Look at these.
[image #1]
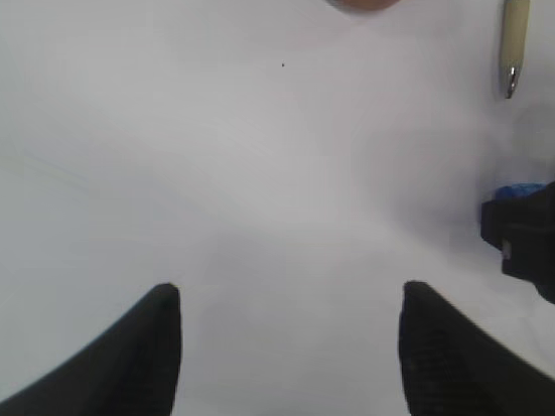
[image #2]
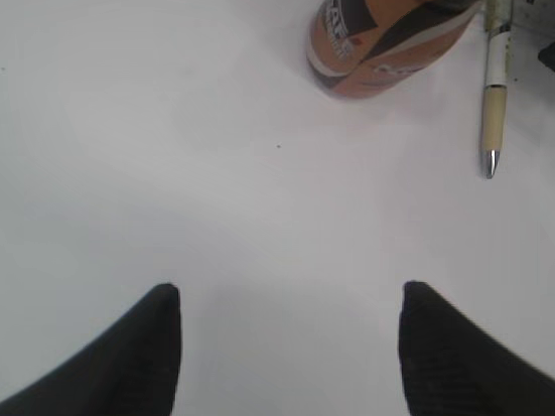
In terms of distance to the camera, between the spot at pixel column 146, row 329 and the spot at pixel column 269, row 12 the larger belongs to the spot at pixel column 269, row 12.
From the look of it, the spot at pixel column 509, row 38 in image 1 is 27 centimeters from the camera.
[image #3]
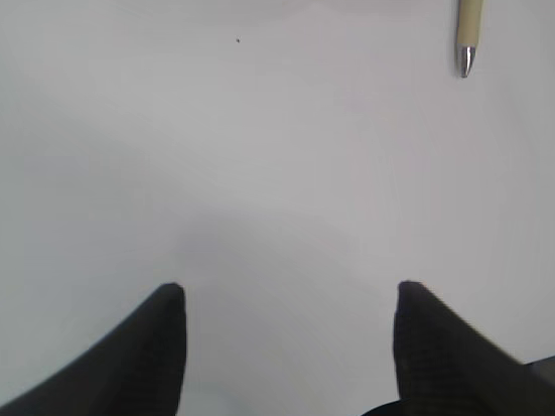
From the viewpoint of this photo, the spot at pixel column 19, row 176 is 23 centimeters away.
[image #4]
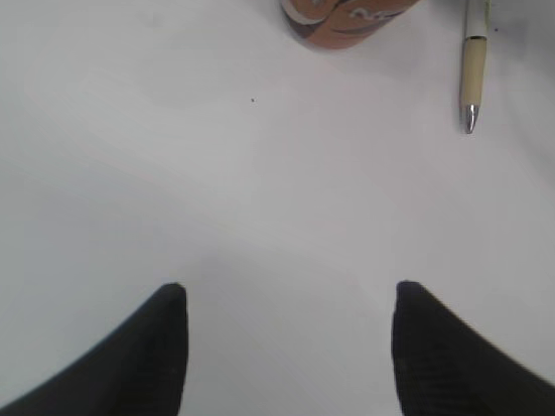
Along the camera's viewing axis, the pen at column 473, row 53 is 28 centimeters out.
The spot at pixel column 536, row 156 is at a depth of 30 centimeters.
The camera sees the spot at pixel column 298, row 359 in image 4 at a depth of 27 centimeters.
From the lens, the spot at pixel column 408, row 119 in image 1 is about 27 centimeters away.
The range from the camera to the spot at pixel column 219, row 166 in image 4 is 26 centimeters.
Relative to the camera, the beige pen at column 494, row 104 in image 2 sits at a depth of 29 centimeters.
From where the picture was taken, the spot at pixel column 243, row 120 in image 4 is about 26 centimeters away.
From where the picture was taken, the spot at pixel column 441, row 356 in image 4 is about 9 centimeters away.
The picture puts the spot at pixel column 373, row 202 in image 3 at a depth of 28 centimeters.
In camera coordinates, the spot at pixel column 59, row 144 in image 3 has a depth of 23 centimeters.
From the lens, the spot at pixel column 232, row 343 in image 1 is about 27 centimeters away.
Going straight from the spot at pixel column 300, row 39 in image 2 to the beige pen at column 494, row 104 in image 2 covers 12 centimeters.
